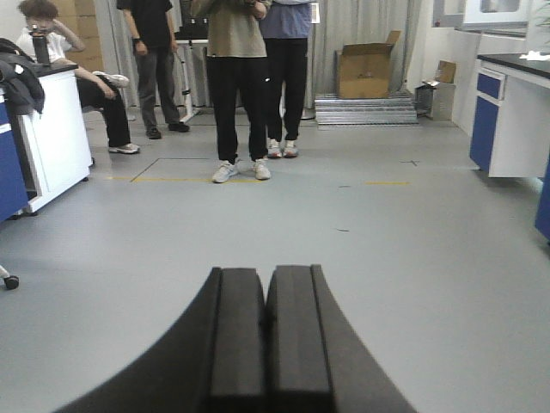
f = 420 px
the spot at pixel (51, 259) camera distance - 6.4 feet.
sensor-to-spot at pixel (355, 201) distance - 8.1 feet.
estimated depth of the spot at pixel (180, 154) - 11.3 feet.
